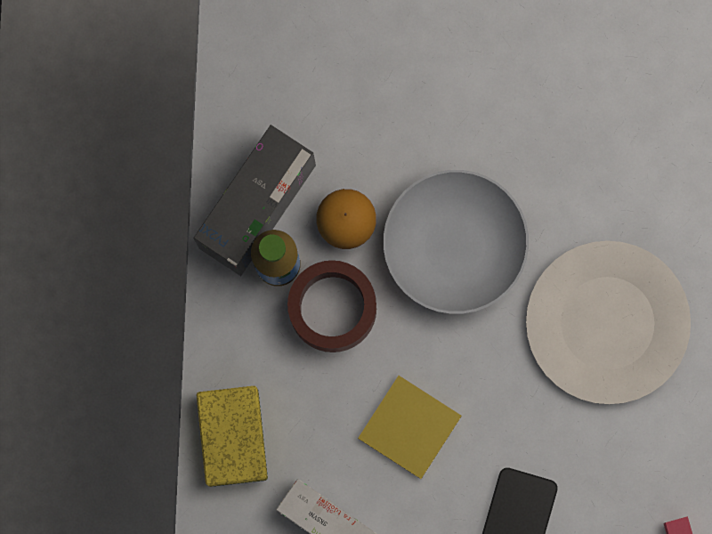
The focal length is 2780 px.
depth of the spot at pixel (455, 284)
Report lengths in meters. 3.3 m.
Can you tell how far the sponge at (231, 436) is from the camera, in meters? 3.3 m.
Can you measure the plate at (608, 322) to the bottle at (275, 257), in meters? 0.4 m.
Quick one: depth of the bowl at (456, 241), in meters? 3.3 m.
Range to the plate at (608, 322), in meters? 3.3 m.
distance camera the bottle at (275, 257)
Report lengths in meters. 3.2 m.
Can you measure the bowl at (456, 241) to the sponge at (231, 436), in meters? 0.4 m.
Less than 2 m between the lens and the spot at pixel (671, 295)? No.
